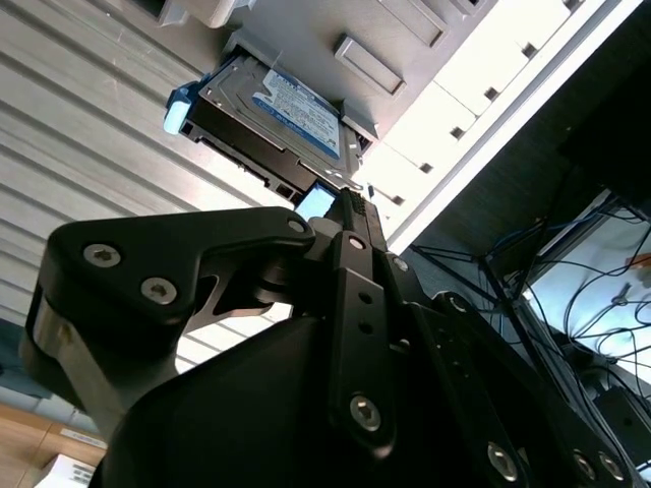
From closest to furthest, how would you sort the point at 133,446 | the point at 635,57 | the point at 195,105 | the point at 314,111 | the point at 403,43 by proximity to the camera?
the point at 133,446
the point at 195,105
the point at 314,111
the point at 403,43
the point at 635,57

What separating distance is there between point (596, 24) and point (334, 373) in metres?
0.356

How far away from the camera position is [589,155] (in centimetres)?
107.8

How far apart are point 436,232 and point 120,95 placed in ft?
3.759

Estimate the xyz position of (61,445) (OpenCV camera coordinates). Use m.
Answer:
(-0.471, 0.367, 0.714)

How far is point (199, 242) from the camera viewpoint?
0.090m

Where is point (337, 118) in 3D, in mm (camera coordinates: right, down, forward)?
(9, -90, 295)

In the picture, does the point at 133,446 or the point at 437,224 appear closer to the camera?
the point at 133,446

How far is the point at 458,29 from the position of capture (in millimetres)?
292

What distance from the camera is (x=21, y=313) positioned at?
0.453 meters

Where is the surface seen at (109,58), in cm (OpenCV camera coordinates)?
(-16.8, -14.3, 31.2)

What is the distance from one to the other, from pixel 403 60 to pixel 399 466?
11.78 inches

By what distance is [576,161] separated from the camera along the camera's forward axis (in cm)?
111.8

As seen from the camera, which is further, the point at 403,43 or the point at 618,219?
the point at 618,219

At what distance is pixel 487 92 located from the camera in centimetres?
32.6

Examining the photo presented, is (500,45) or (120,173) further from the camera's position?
(120,173)

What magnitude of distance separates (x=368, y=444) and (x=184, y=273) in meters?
0.047

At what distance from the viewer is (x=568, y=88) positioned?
1091 millimetres

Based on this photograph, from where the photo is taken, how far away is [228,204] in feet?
1.257

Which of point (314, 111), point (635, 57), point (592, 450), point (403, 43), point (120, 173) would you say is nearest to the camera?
point (592, 450)

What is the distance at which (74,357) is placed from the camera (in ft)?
0.243

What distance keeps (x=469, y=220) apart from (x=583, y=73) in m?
0.502

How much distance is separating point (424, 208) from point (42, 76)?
0.343 metres
